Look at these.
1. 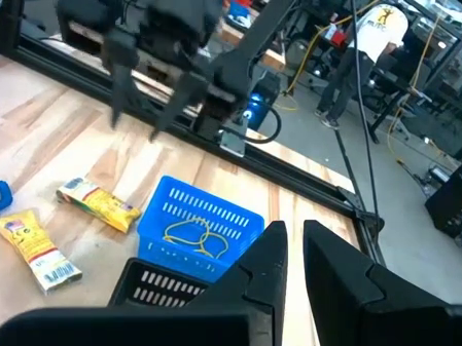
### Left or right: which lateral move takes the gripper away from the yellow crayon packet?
Right.

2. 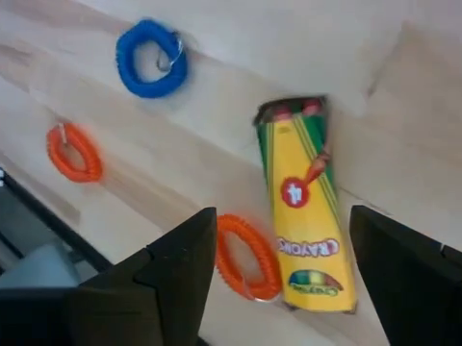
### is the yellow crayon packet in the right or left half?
Right.

